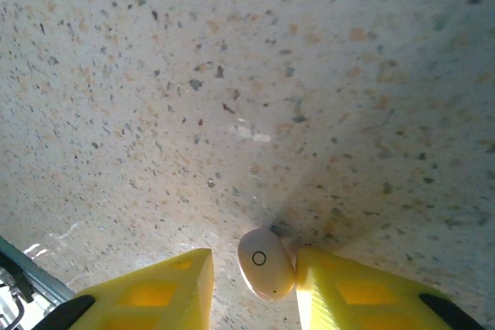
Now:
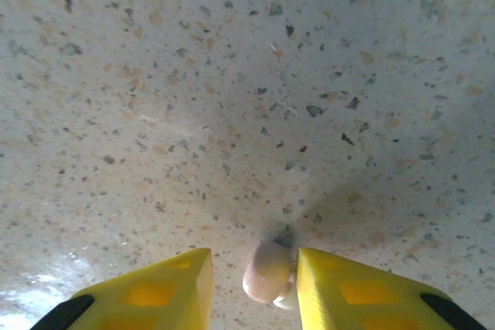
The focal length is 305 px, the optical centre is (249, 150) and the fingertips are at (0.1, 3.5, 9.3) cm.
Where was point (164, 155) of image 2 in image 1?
[121, 138]
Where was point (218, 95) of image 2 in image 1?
[133, 81]
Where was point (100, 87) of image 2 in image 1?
[73, 87]
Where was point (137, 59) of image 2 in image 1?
[84, 61]
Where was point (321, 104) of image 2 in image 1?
[198, 77]
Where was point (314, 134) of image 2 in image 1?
[203, 107]
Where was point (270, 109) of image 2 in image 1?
[167, 88]
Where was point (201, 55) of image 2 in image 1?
[114, 50]
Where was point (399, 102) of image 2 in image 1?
[253, 64]
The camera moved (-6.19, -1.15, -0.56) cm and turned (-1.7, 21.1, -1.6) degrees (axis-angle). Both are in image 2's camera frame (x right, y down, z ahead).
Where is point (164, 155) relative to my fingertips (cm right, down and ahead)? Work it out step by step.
Match in image 1: (121, 138)
Lens distortion: small
Corrected for the turn = (121, 138) rotated by (1.7, -21.1, 1.6) degrees = (-44, 118)
Disparity in x = -44 - 164 = -208 px
Pixels from centre = -44 - 249 = -293 px
Depth = (focal length × move right - pixels from centre × move ahead) / disparity = (305 × (-6.19) - (-293) × (-0.56)) / (-208) = (-1887.95 - 164.08) / (-208) = -2052.03 / (-208) = 9.9 cm
Right of the camera = (x - centre x) × depth / focal length = (164 - 249) × 9.9 / 305 = -2.8 cm
Down from the camera = (y - centre y) × depth / focal length = (155 - 150) × 9.9 / 305 = 0.2 cm
Offset = (right, down, depth) - fingertips = (-2.8, 0.2, 9.9) - (0.1, 3.5, 9.3) = (-2.9, -3.3, 0.6) cm
Would closing now pinch that exact spot? no
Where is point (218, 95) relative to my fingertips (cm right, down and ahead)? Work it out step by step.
Match in image 1: (133, 81)
Lens distortion: small
Corrected for the turn = (133, 81) rotated by (1.7, -21.1, 1.6) degrees = (-24, 46)
Disparity in x = -24 - 218 = -242 px
Pixels from centre = -24 - 249 = -273 px
Depth = (focal length × move right - pixels from centre × move ahead) / disparity = (305 × (-6.19) - (-273) × (-0.56)) / (-242) = (-1887.95 - 152.88) / (-242) = -2040.83 / (-242) = 8.4 cm
Right of the camera = (x - centre x) × depth / focal length = (218 - 249) × 8.4 / 305 = -0.9 cm
Down from the camera = (y - centre y) × depth / focal length = (95 - 150) × 8.4 / 305 = -1.5 cm
Offset = (right, down, depth) - fingertips = (-0.9, -1.5, 8.4) - (0.1, 3.5, 9.3) = (-1.0, -5.0, -0.9) cm
Would closing now pinch that exact spot? no
